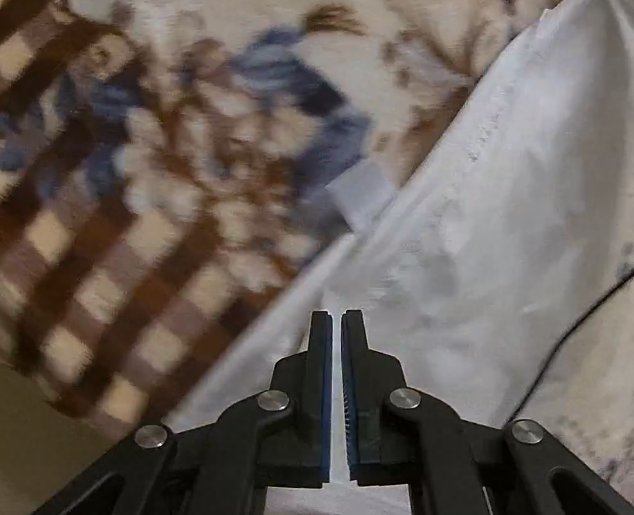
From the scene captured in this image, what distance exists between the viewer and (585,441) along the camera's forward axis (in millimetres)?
259

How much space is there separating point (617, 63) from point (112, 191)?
1.349 feet

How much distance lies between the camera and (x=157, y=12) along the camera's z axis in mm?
117

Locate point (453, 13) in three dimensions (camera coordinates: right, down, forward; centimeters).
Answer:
(7.3, -12.9, 17.1)

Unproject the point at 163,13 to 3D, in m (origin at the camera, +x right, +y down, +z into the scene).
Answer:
(-0.059, -0.089, 0.118)

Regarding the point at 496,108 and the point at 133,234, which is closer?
the point at 133,234

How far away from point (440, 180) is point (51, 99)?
170mm

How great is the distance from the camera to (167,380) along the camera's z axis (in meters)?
0.138

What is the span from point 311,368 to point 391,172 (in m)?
0.106

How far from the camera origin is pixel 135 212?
0.127 meters

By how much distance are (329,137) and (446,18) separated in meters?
0.100

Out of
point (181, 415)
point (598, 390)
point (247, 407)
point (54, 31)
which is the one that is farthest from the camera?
point (598, 390)

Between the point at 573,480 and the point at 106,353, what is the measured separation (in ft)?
0.470

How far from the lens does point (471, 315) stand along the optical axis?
0.191m

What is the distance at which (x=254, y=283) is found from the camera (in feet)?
0.490

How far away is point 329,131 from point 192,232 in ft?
0.224

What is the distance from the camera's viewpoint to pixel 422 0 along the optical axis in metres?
0.163

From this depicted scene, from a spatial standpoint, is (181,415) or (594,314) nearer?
(181,415)

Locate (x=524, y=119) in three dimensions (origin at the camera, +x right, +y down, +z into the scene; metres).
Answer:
(0.122, -0.079, 0.198)

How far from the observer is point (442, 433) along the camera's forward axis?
6.7 centimetres

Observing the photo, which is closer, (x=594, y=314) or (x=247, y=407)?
(x=247, y=407)

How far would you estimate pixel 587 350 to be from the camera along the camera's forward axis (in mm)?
229

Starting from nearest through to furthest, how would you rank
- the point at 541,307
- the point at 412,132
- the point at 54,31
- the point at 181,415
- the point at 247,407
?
the point at 247,407 → the point at 54,31 → the point at 181,415 → the point at 412,132 → the point at 541,307
